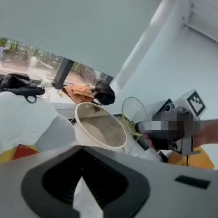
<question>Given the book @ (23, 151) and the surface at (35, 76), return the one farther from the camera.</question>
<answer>the surface at (35, 76)</answer>
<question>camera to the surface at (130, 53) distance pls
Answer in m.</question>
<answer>1.57 m</answer>
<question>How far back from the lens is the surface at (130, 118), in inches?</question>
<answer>106 in</answer>
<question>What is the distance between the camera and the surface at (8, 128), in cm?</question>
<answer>45 cm</answer>
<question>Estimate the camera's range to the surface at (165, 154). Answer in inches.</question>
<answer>93 in</answer>
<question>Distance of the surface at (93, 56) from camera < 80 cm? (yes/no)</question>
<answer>no</answer>
